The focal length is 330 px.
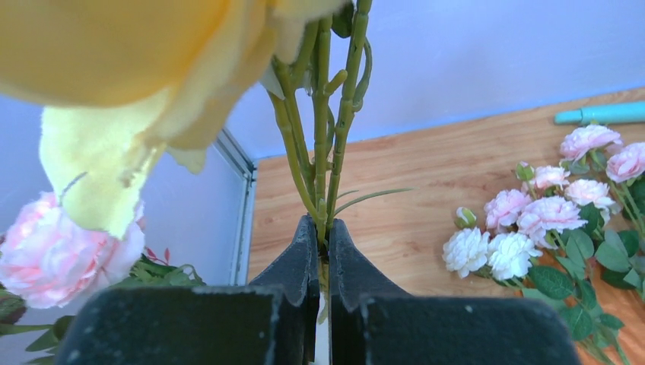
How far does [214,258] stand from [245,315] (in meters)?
0.593

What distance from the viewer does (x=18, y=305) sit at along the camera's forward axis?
0.199 metres

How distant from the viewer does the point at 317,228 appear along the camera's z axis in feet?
0.410

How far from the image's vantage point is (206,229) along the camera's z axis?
1.895 feet

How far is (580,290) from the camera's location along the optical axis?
392 millimetres

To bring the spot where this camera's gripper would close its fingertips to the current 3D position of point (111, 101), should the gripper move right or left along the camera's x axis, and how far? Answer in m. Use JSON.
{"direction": "left", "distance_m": 0.049}

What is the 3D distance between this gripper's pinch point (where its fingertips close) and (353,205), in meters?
0.455

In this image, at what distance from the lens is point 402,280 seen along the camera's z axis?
0.508m

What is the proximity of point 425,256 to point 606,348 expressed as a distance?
23.8 cm

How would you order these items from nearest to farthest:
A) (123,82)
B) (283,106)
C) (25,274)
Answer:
(123,82) → (283,106) → (25,274)

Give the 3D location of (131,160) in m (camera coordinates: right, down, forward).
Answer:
(-0.050, -0.007, 0.083)

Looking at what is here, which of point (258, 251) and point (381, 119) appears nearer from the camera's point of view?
point (258, 251)

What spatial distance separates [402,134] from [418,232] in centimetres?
21.4

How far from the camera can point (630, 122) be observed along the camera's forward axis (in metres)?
0.542

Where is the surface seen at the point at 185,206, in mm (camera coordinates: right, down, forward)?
(-233, 34, 536)

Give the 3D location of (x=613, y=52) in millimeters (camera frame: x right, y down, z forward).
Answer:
(464, -217, 530)

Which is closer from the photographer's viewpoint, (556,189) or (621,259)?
(621,259)

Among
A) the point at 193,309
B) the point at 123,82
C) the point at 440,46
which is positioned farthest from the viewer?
the point at 440,46

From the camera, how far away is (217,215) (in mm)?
619

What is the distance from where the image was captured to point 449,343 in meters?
0.031

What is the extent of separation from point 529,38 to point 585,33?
0.082 m

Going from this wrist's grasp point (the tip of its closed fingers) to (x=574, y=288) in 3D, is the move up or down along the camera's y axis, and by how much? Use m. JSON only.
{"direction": "down", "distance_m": 0.107}

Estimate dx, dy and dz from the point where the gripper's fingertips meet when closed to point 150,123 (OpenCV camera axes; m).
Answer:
(-0.041, -0.032, -0.071)

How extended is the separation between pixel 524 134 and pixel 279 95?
24.37 inches

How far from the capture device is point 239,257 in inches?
23.86

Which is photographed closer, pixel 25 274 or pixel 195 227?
pixel 25 274

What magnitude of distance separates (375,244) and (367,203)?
0.266 ft
